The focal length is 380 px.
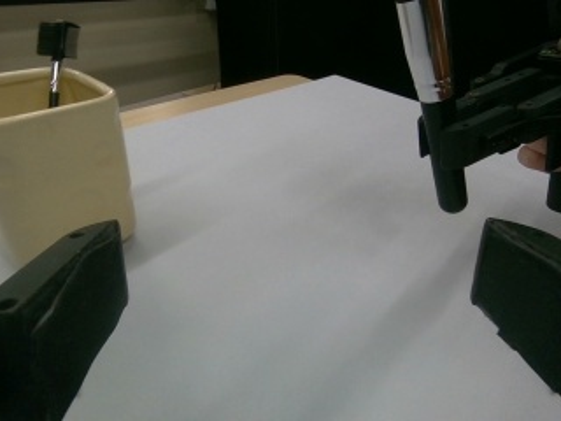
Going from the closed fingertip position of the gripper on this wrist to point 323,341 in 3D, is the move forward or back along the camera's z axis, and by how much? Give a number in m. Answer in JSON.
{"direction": "forward", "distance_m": 0.108}

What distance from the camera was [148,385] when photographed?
0.189m

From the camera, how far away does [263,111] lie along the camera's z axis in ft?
1.669

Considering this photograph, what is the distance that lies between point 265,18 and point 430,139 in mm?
1364

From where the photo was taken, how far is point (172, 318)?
224mm

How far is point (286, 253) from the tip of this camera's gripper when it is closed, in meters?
0.170

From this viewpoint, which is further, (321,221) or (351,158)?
(351,158)

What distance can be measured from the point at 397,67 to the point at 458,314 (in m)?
1.009

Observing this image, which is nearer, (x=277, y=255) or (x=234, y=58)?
(x=277, y=255)

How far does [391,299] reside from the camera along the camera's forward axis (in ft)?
0.835

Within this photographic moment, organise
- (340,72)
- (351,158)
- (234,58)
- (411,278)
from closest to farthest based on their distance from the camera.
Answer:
(411,278) → (351,158) → (340,72) → (234,58)

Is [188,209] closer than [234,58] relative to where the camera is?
Yes

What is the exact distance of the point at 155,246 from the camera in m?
0.274

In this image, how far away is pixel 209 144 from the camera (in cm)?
41.5

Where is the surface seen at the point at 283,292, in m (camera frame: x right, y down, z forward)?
(0.001, 0.053, 0.250)

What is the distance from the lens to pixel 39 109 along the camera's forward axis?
250 mm

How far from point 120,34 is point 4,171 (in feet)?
4.924

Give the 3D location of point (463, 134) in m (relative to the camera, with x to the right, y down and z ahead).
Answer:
(0.092, -0.038, 0.196)

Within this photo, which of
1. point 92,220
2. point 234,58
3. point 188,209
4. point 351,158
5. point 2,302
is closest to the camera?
point 2,302

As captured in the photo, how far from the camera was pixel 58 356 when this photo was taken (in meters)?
0.063

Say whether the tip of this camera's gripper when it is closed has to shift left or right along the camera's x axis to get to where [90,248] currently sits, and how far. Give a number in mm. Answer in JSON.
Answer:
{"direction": "left", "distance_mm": 42}

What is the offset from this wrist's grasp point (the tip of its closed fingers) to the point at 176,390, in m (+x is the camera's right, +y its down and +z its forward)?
(-0.056, 0.083, 0.074)

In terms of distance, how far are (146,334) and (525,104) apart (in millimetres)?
240

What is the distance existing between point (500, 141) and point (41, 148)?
0.239m

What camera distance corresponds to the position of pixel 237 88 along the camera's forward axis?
2.111ft

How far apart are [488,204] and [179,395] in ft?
1.035

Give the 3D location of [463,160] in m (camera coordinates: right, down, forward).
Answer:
(0.095, -0.026, 0.203)
